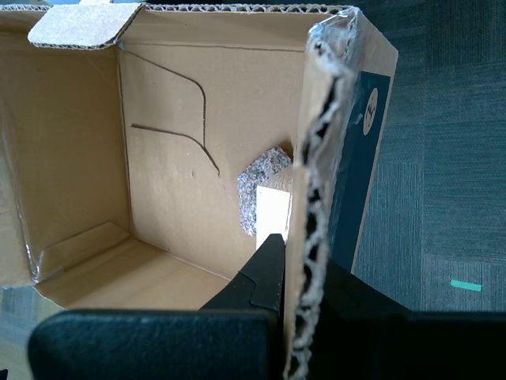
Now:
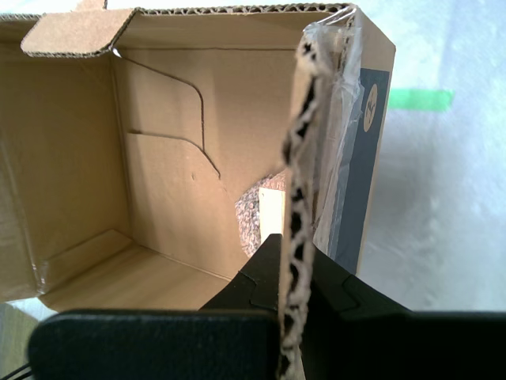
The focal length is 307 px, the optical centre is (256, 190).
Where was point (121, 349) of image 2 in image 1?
on the gripper
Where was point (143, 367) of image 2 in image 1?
on the gripper
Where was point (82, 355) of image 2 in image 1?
on the gripper
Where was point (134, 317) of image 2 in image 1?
on the gripper
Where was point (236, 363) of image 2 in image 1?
on the gripper
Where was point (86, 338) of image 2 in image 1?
on the gripper
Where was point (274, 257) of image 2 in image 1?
on the gripper
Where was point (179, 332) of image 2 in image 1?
on the gripper
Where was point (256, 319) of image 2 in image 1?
on the gripper
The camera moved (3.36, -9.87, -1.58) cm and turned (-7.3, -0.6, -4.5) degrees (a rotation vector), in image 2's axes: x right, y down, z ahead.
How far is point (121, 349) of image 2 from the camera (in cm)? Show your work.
In image 1: it moves with the camera, so can't triangulate
Depth ≈ 3.5 cm
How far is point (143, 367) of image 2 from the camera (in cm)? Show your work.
In image 1: it moves with the camera, so can't triangulate
Depth ≈ 3.6 cm
